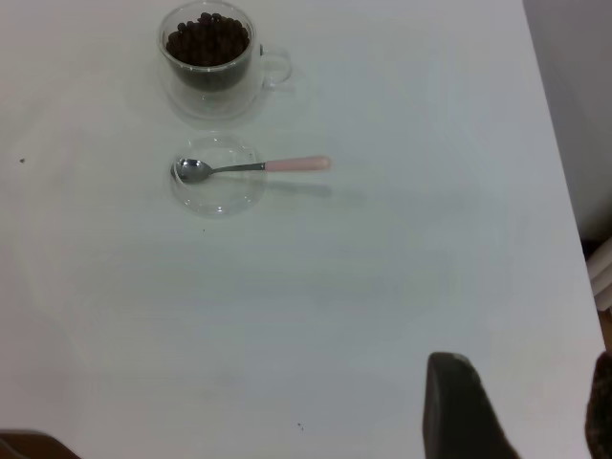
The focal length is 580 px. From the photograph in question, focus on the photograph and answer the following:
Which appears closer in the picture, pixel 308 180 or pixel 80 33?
pixel 308 180

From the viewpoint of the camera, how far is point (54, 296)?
1.555 ft

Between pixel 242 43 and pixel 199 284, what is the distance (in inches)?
8.70

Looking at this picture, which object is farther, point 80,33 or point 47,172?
point 80,33

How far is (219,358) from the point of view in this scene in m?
0.456

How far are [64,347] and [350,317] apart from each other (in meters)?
0.226

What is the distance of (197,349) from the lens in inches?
18.06

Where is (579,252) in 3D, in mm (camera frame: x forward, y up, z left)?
(514, -16, -244)

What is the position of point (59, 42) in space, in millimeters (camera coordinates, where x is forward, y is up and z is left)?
(599, 197, 246)

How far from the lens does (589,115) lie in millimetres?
988

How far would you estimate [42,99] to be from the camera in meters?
0.564

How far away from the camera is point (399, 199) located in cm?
53.1

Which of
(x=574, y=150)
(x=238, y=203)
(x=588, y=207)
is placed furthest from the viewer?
(x=588, y=207)

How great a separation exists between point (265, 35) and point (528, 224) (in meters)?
0.327

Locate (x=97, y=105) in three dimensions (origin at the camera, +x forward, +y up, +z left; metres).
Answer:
(0.564, 0.125, 0.196)

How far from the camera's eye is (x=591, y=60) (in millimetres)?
886

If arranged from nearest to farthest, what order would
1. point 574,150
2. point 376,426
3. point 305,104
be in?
point 376,426 → point 305,104 → point 574,150

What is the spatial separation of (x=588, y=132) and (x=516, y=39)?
48.2 centimetres

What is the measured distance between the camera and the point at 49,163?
53.2 cm

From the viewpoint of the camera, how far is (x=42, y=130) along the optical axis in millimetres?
548

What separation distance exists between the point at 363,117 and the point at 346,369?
252 mm

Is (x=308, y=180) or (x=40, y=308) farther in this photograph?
(x=308, y=180)

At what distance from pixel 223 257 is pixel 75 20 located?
320 millimetres
